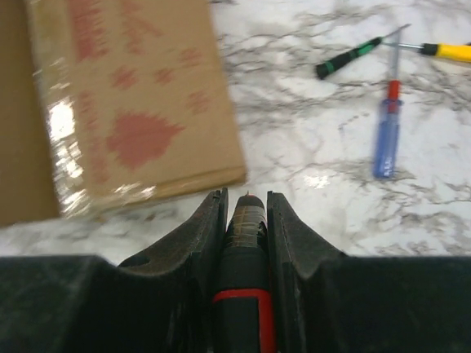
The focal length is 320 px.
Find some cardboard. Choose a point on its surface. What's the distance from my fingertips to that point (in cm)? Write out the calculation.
Where the fingertips would meet: pixel (251, 201), depth ≈ 14.9 cm
Cardboard: pixel (131, 79), depth ≈ 24.4 cm
Forward = object depth - fingertip depth = 24.4 - 14.9 = 9.5 cm
Right of the fingertips ≈ -9.6 cm
Down from the fingertips ≈ -8.1 cm
Straight-line distance = √(forward² + right² + down²) = √(9.5² + (-9.6)² + (-8.1)²) = 15.7 cm
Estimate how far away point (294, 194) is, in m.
0.373
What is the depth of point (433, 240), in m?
0.384
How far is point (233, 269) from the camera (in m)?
0.099
